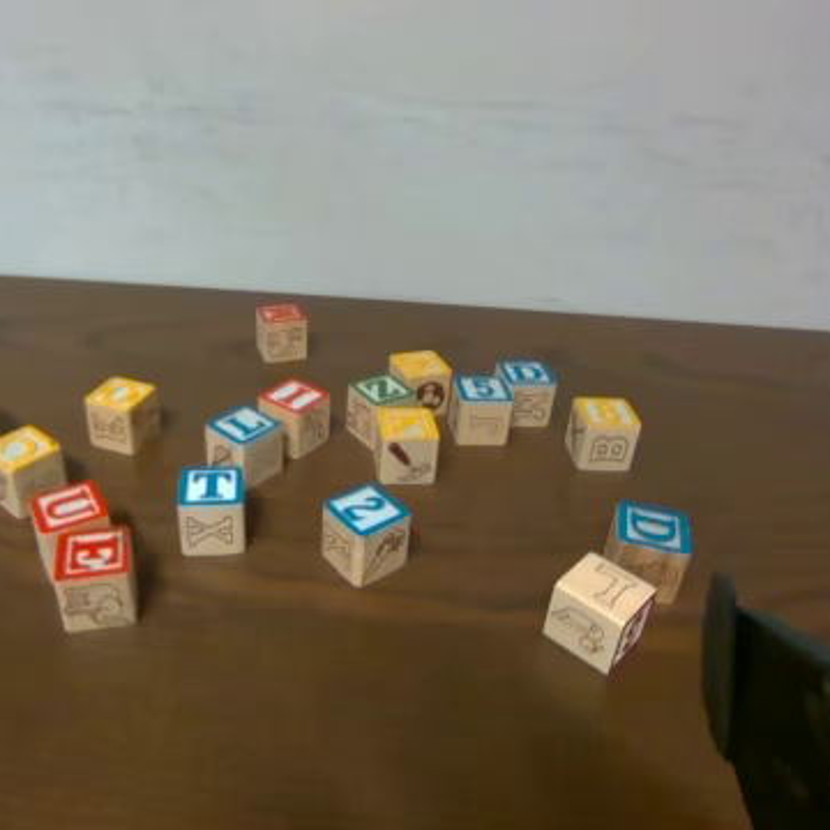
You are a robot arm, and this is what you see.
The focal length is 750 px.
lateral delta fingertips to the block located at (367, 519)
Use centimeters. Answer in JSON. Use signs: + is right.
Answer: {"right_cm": 1.9}
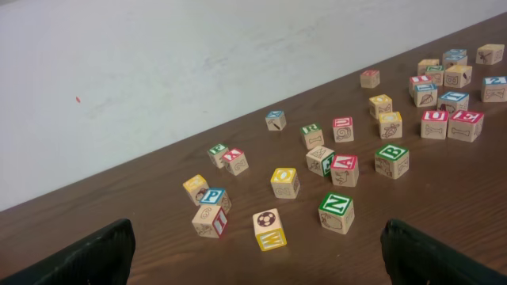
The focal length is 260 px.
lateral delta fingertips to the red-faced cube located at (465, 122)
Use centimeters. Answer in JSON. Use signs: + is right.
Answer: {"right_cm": 27.6}
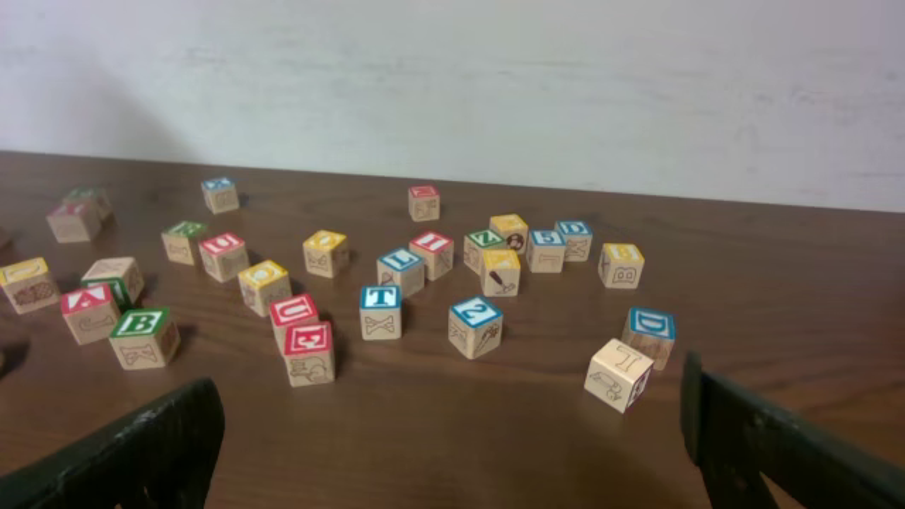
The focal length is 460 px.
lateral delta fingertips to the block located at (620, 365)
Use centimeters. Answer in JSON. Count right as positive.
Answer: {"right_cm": 11.1}
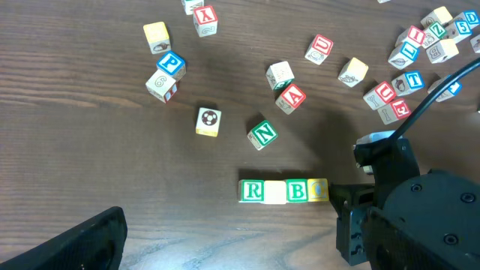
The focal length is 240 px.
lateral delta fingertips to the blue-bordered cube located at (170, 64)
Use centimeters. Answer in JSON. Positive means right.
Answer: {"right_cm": -9.9}
